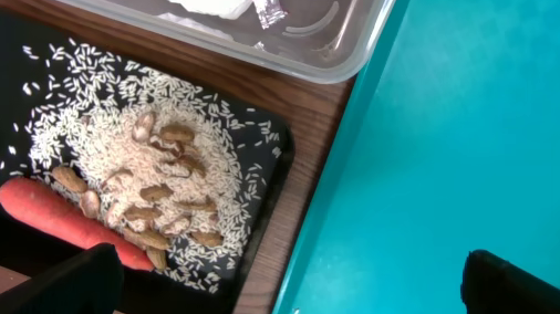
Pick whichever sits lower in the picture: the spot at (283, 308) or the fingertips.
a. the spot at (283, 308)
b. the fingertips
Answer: a
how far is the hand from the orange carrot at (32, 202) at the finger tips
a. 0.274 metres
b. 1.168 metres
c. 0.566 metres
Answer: a
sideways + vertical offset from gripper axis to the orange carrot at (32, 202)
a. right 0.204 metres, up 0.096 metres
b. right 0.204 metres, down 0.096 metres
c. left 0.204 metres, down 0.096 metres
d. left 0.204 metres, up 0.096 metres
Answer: c
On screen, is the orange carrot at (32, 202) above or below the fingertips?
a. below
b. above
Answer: b
